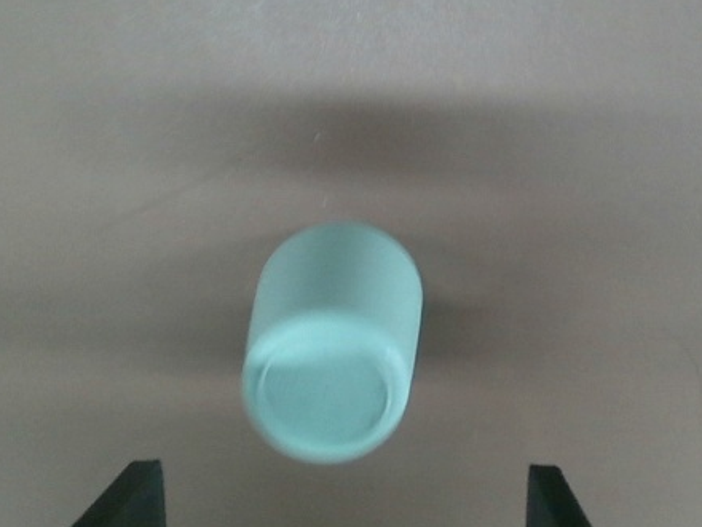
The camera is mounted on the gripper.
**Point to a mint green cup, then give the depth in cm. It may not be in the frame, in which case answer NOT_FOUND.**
334,342, 20 centimetres

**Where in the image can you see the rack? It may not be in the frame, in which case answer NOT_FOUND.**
NOT_FOUND

